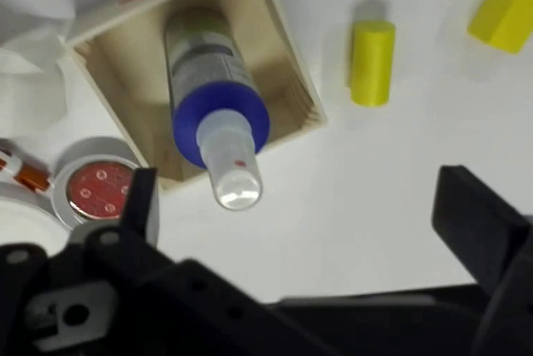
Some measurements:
If arms enter from the left and right edges of the photo and the nearer arm always does the grasp, should the right arm take the yellow cylinder at (374, 31)?
A) yes B) no
A) yes
Is the claim 'the yellow cylinder at (374, 31) is not on the right side of the photo' correct?
A) no B) yes
A) no
